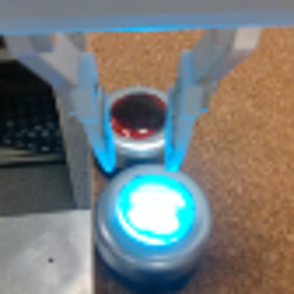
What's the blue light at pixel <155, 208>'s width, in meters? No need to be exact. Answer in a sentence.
The width across the blue light at pixel <155, 208> works out to 0.04 m.
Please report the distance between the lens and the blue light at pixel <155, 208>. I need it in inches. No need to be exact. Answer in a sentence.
Along the camera's viewing axis, the blue light at pixel <155, 208> is 8 in out.
